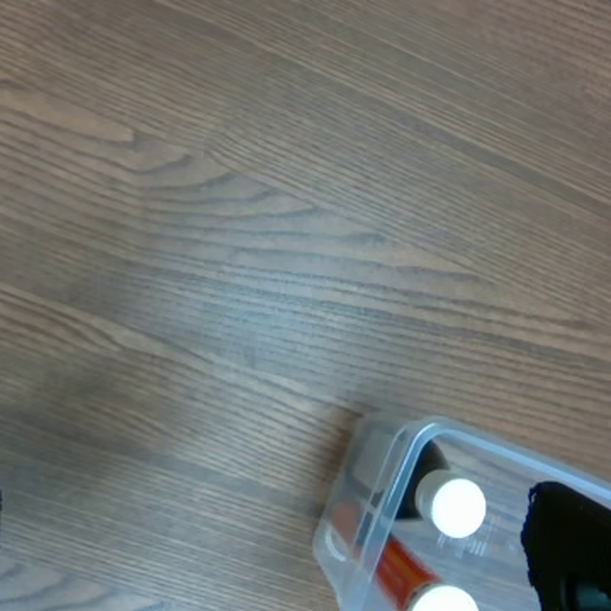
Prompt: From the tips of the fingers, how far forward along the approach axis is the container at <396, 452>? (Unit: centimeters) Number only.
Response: 18.3

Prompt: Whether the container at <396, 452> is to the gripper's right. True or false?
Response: true

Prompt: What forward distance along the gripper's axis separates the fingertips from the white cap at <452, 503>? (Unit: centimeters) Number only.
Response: 13.4

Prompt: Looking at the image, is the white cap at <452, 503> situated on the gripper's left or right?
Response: right

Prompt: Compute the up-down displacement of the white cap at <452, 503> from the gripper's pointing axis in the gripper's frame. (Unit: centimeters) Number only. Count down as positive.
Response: +13.7

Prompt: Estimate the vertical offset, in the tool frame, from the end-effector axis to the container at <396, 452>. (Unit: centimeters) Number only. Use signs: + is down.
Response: +14.7

